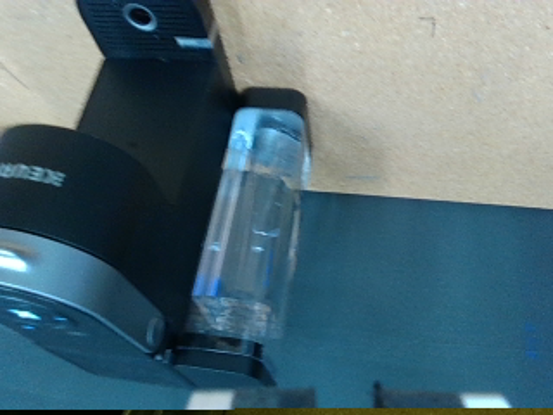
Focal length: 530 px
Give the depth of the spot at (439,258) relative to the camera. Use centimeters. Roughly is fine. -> 69 cm
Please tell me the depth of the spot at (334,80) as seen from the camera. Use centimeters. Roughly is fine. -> 56 cm
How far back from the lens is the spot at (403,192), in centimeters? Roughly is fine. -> 72 cm
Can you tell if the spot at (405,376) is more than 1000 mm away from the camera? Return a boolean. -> false
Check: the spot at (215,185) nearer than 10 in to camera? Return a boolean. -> false
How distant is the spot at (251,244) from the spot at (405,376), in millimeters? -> 267 mm
